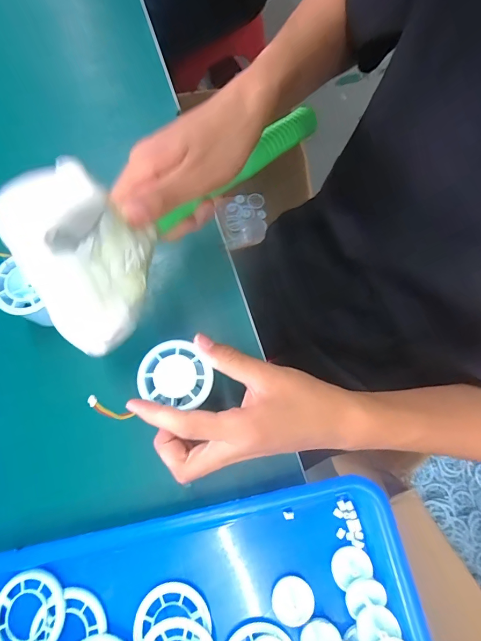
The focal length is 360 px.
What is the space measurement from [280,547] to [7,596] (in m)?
0.217

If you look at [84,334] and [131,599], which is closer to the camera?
[84,334]

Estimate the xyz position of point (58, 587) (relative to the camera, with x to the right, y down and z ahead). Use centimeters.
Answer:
(-14.3, 20.8, 27.4)

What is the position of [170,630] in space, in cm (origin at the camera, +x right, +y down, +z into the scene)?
(-5.3, 22.8, 26.4)

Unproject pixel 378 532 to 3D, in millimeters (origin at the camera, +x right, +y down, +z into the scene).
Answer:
(107, 166, 290)

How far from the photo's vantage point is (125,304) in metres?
0.230

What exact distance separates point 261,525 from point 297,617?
6.6cm

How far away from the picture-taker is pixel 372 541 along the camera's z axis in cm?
29.4

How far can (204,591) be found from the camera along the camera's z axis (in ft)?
0.924

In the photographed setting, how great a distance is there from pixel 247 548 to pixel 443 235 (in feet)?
0.996

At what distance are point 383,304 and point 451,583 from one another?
48.7cm

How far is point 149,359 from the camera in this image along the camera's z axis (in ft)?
0.910

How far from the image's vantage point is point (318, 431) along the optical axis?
268mm

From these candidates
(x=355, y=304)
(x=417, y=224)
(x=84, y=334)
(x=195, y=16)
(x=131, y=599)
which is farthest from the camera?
(x=195, y=16)

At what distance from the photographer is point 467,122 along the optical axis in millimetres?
232

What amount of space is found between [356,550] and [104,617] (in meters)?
0.202

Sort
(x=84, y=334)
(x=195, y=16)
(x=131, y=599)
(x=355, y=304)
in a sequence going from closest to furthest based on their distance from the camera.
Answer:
(x=84, y=334) → (x=131, y=599) → (x=355, y=304) → (x=195, y=16)

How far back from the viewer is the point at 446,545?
0.596 metres

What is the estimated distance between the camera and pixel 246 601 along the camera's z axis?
0.933 feet

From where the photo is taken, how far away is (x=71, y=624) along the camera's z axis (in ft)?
0.870

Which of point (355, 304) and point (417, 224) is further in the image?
point (355, 304)

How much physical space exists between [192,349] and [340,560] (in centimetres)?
20.4
